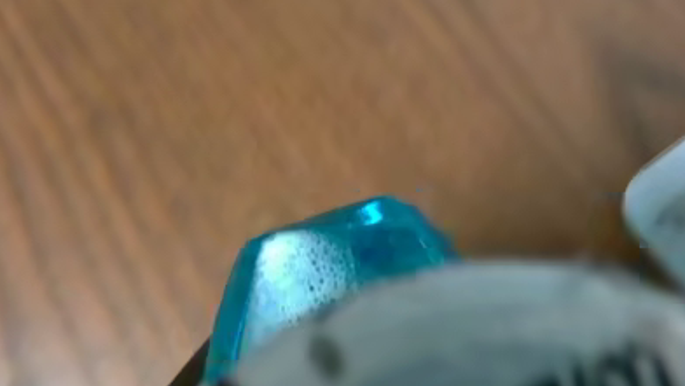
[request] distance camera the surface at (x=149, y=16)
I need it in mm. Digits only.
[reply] 231
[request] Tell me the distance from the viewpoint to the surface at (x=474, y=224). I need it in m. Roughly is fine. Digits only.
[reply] 0.20
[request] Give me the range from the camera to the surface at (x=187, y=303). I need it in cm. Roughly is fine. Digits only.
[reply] 19
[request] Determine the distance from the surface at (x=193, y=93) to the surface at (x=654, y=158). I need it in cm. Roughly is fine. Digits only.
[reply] 18
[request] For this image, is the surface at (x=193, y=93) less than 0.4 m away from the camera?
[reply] Yes
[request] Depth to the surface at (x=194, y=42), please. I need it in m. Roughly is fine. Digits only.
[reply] 0.23
